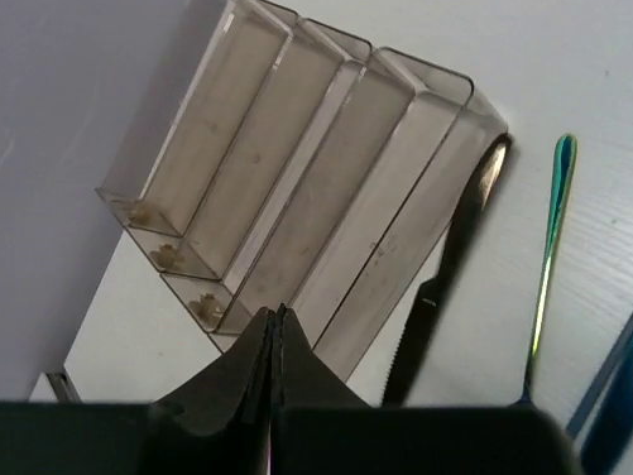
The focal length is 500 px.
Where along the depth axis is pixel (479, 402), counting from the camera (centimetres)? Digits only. 28.8
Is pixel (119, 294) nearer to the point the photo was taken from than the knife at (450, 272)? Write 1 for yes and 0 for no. 0
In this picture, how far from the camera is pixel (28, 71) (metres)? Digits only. 0.462
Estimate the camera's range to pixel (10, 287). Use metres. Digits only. 0.544
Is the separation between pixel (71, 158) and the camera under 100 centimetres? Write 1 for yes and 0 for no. 1
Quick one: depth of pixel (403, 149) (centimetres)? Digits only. 35.6
